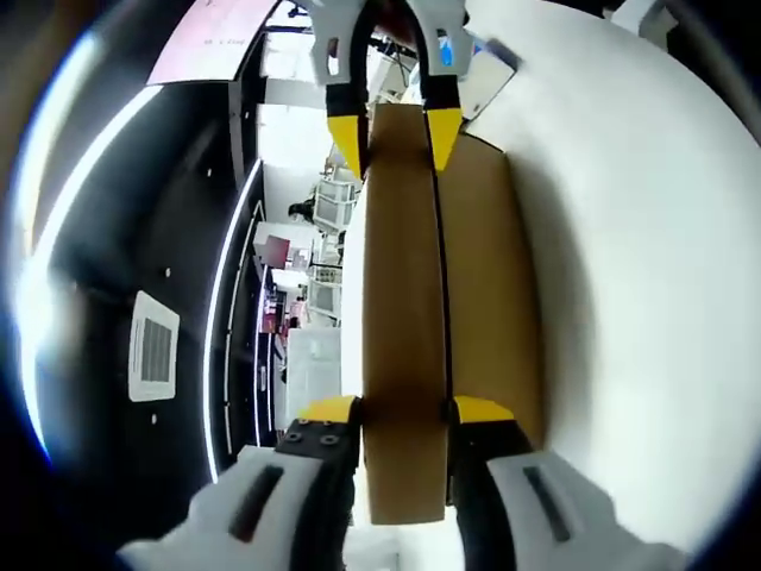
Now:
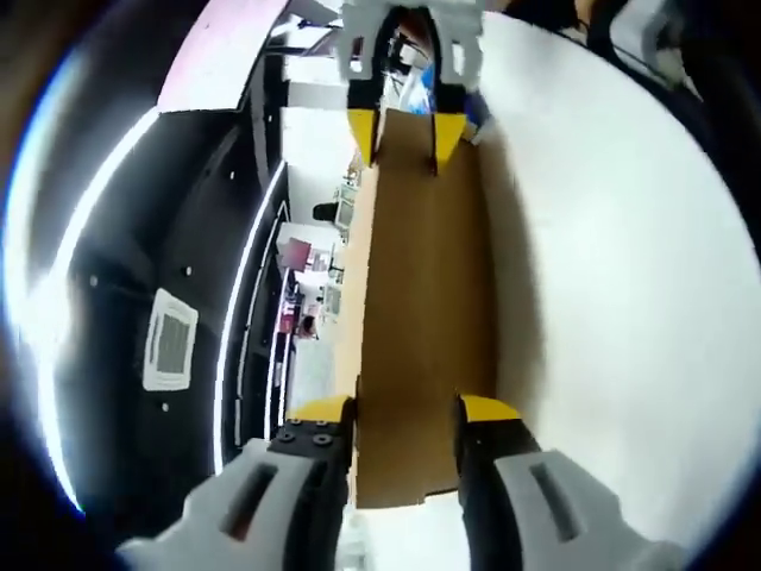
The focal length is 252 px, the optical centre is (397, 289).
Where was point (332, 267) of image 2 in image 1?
[312, 263]
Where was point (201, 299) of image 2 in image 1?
[181, 302]
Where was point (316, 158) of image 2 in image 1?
[292, 155]
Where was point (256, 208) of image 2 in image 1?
[232, 207]
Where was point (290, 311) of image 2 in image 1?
[272, 309]
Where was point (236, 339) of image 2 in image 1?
[218, 343]
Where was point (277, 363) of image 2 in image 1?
[261, 366]
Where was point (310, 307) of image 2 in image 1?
[292, 305]
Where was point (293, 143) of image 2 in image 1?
[268, 141]
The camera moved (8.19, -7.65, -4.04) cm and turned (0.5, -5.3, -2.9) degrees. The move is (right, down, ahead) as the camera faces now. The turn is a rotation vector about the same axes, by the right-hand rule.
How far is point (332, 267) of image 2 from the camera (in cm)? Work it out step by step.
Same point in image 1: (312, 263)
Lens distortion: small
With the camera's turn undone = (312, 263) rotated by (-0.5, 5.3, 2.9) degrees = (339, 262)
Shift in x = 339 - 332 = 7 px, too small to triangulate
Depth: about 369.2 cm
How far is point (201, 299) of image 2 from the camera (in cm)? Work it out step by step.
Same point in image 1: (181, 302)
Lens distortion: too large to triangulate
Depth: about 263.8 cm
